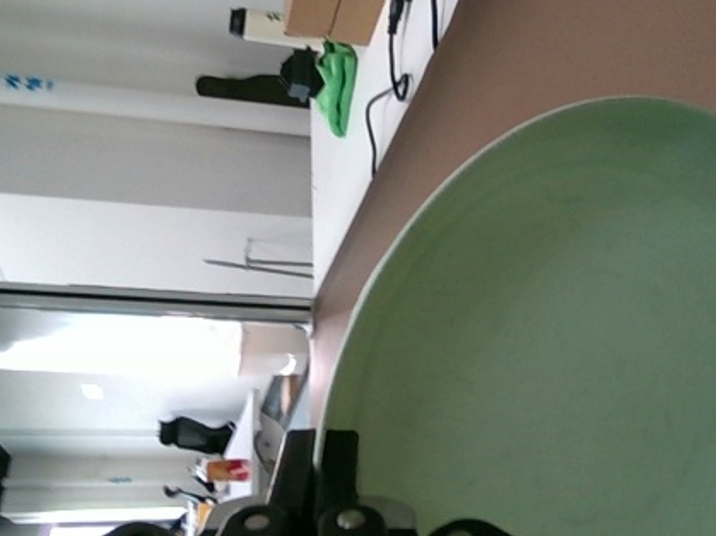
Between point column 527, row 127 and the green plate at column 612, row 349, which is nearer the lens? point column 527, row 127
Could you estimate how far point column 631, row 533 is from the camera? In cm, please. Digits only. 19.2
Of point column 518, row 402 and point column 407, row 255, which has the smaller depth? point column 407, row 255
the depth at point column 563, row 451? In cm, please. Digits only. 18.4
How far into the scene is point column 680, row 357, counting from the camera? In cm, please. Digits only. 18.5
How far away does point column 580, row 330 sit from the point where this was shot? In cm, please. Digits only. 17.8
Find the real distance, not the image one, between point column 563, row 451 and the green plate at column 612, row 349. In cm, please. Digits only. 3.1
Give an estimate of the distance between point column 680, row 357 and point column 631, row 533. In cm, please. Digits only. 5.2
